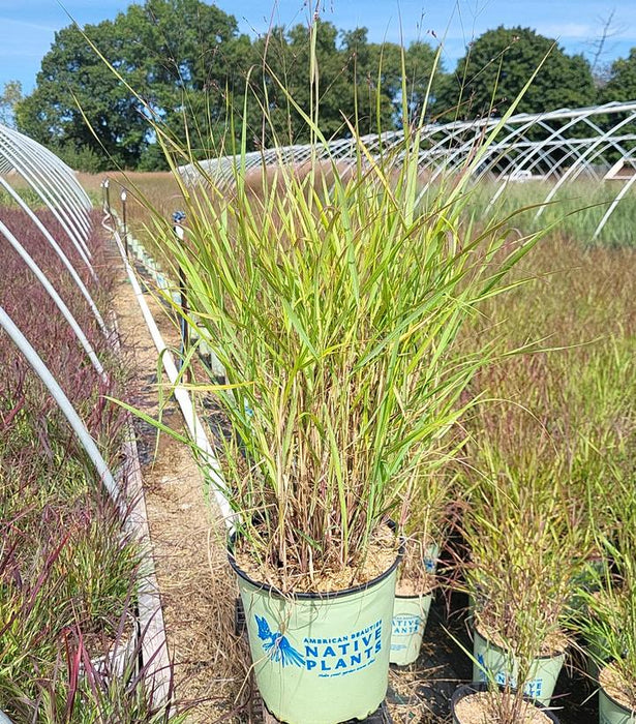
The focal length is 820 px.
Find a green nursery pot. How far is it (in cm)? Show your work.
Position in the image: (321, 647)
Edges: (248, 631), (387, 664)
Span in the image = √((387 - 248)² + (664 - 631)²) = 143 px
Actual span ≈ 24.4 cm
Depth = focal length × actual span / span in the image = 820 × 24.4 / 143 = 139.9 cm
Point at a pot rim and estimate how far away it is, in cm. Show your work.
Position in the image: (316, 595)
Edges: (242, 578), (397, 566)
Span in the image = √((397 - 242)² + (578 - 566)²) = 155 px
Actual span ≈ 26.0 cm
Depth = focal length × actual span / span in the image = 820 × 26.0 / 155 = 137.5 cm
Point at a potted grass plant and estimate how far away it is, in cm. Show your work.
Position in the image: (521, 575)
Edges: (519, 472), (523, 693)
Span in the image = √((523 - 519)² + (693 - 472)²) = 221 px
Actual span ≈ 46.3 cm
Depth = focal length × actual span / span in the image = 820 × 46.3 / 221 = 171.8 cm
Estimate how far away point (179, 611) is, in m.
2.004
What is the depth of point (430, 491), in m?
1.883
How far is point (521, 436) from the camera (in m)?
1.891
